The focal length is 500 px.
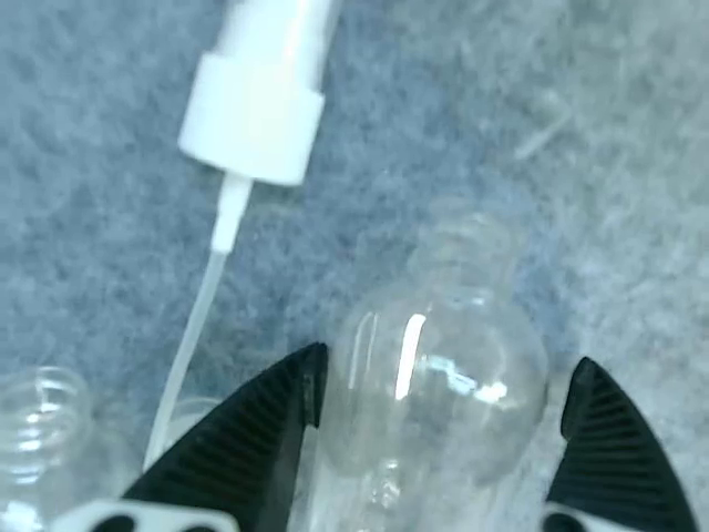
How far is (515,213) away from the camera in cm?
10.6

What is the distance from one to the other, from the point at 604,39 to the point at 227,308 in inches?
3.76

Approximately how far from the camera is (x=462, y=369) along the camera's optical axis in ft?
0.364

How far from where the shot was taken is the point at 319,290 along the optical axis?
0.114 metres

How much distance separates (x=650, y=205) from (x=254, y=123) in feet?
0.268

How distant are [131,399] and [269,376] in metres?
0.044

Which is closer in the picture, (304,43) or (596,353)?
(304,43)

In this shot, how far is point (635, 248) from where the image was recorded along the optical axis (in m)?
0.108

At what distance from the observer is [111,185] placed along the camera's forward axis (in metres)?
0.106

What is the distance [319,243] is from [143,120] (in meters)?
0.043

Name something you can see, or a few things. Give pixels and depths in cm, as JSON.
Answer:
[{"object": "uncapped bottle", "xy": [465, 323], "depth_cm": 11.3}]

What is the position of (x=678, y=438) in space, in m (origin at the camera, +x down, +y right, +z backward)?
(0.043, 0.079, -0.127)

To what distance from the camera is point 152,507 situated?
7.3 centimetres

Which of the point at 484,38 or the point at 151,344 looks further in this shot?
the point at 151,344

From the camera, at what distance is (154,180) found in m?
0.105

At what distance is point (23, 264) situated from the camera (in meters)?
0.113

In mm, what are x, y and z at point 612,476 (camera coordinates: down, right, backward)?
(35, 41, -84)
